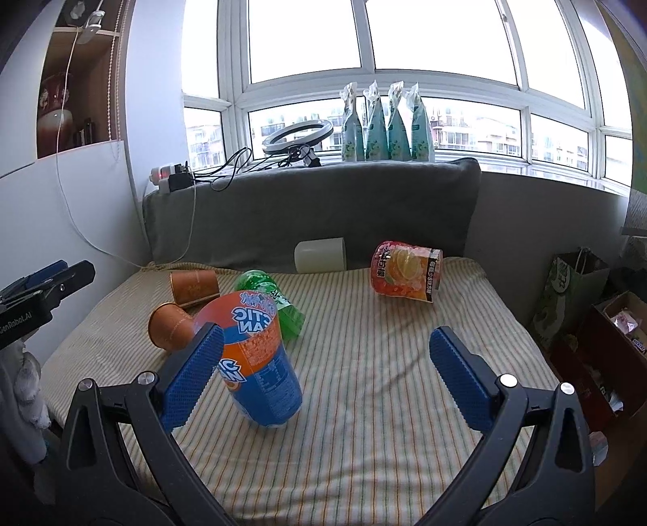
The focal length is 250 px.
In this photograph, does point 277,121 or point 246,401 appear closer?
point 246,401

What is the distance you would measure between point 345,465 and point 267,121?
1.400 m

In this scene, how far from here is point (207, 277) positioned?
1.305 feet

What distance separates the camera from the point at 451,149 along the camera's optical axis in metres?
1.100

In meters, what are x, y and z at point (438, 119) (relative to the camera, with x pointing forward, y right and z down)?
(1.040, 0.585, -0.699)

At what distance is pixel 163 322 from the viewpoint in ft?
0.874

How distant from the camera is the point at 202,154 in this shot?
3.316 ft

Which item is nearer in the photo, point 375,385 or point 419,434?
point 419,434

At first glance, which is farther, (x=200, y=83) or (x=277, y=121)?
(x=277, y=121)

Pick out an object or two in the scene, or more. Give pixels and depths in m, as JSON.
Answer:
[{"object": "striped cloth", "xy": [384, 364], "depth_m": 0.258}]

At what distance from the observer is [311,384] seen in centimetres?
24.4

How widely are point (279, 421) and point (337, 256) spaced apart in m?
0.324

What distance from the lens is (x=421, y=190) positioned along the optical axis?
44.6 centimetres

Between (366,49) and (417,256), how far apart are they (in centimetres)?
117.2

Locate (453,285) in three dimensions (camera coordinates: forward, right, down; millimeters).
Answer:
(369, 212, 50)

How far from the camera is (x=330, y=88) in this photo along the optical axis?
1018mm

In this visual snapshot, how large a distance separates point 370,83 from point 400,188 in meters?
0.881

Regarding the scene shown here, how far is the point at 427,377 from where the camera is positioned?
23.0 cm
